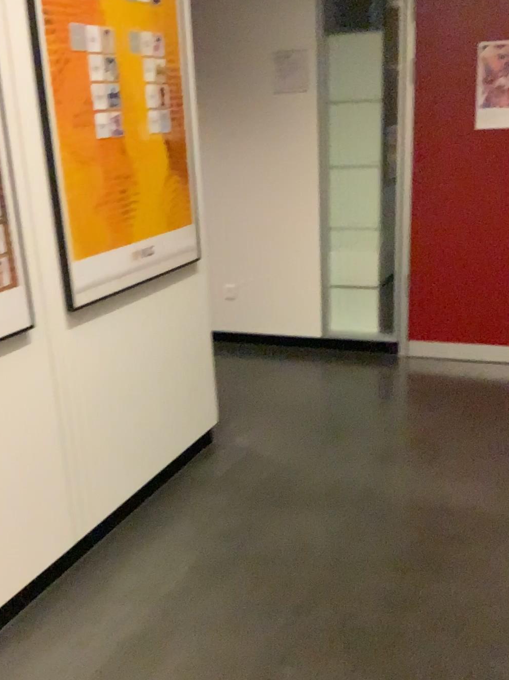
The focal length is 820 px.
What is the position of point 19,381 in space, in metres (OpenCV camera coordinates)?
(-0.69, 0.12, 2.39)

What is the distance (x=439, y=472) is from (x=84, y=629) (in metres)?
1.58

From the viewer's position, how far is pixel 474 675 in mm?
2081

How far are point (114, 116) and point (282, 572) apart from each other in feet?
5.21

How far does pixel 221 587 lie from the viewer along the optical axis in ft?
8.35

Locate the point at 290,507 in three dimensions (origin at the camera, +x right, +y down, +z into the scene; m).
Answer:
(0.14, 0.63, 3.06)

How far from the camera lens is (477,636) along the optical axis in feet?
7.34

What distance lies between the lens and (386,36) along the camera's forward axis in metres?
4.46

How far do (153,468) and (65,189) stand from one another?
45.9 inches

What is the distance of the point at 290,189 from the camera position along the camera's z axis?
484cm

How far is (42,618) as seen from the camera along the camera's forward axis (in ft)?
7.90

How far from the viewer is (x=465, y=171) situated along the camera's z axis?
443cm

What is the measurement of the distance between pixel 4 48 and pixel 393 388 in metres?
2.64

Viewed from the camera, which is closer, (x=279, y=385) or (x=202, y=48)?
(x=279, y=385)

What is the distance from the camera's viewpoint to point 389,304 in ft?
15.9

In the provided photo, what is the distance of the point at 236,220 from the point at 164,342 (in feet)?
6.38

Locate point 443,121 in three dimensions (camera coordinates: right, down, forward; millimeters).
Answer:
(1007, -1163, 4409)

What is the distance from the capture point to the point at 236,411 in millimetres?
4036

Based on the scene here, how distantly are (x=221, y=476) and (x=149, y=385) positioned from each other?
20.5 inches
